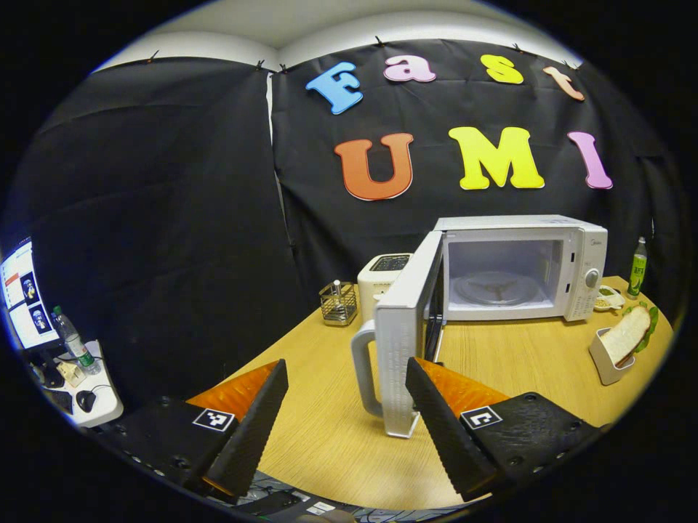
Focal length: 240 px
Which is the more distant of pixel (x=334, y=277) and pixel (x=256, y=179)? pixel (x=334, y=277)
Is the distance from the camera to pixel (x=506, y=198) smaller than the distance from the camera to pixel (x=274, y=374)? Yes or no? no
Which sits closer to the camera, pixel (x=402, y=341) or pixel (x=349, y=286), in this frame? pixel (x=402, y=341)
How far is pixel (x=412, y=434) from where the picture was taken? 20.7 cm
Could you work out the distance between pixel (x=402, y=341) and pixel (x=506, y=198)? 77.5 cm
